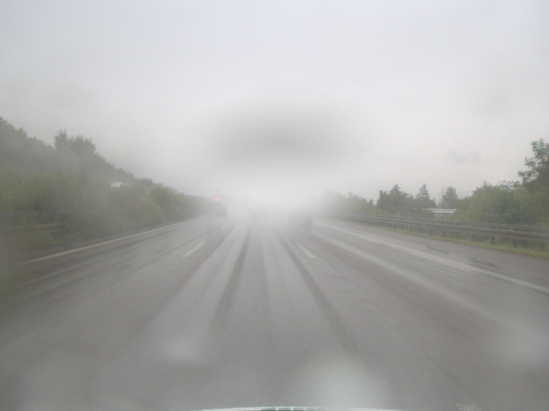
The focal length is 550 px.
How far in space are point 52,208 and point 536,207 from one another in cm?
2177

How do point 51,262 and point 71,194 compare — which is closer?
point 51,262

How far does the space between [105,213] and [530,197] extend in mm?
21186

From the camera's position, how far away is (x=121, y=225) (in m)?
27.1

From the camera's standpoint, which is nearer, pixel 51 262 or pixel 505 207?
pixel 51 262

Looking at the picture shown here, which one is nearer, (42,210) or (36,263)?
(36,263)

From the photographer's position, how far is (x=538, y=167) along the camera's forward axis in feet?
131

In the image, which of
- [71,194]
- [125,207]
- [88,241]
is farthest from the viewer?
[125,207]

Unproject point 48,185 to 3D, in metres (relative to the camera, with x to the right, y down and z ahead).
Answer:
(-7.77, -0.66, 19.07)

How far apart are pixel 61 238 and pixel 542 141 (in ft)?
115

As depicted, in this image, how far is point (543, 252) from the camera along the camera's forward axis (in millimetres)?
17998

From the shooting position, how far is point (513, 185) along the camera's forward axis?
28.7m

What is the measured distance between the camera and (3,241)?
14.4 metres

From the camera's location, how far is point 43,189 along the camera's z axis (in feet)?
60.2

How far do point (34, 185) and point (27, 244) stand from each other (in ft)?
10.00

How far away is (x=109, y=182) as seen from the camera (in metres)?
33.6

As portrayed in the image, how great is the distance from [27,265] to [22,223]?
400 cm

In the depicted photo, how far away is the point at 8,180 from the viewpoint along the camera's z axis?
797 inches

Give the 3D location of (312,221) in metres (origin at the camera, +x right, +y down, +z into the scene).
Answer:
(2.96, 1.18, 43.36)

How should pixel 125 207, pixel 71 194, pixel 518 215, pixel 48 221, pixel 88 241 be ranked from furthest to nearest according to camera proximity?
pixel 125 207, pixel 518 215, pixel 88 241, pixel 71 194, pixel 48 221

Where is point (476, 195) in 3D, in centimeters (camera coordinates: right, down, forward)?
(1064, -50, 2918)

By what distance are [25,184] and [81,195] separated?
3.86 m

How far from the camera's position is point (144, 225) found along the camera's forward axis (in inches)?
1287
